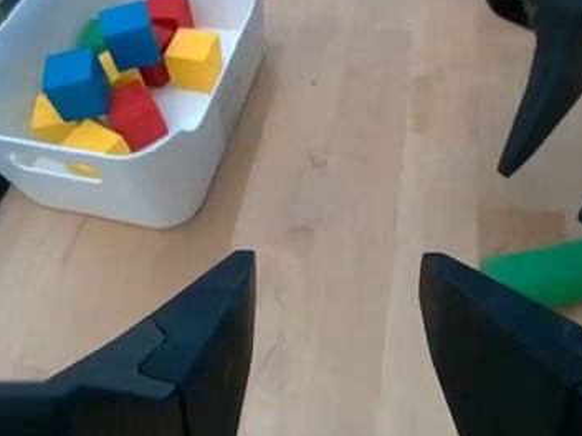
Is the green cylinder at <564, 274> beyond where the jaws end up after a 7 cm advance along their pointing direction? Reply YES or NO.
=> YES
You're looking through the wrist camera. How would you move to aim straight at the light blue cube at <124, 20> (centimeters)?
=> 11.6 cm to the left and 4.1 cm up
How far left or right should I steer the arm to line up with the green cylinder at <564, 274> (centimeters)?
=> 12.2 cm to the right
